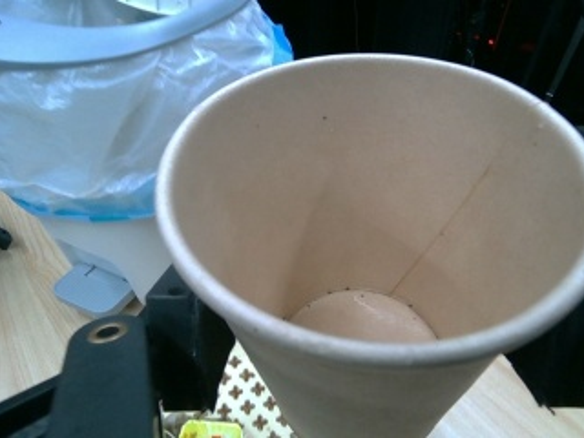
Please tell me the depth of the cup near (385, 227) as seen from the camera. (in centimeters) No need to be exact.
13 centimeters
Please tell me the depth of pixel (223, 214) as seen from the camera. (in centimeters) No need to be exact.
9 centimeters
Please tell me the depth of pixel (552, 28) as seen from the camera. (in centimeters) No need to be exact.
125 centimeters
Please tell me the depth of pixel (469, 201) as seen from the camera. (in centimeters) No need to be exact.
9 centimeters
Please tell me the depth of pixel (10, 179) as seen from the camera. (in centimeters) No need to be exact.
29 centimeters
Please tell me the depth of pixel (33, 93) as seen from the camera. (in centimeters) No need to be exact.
22 centimeters
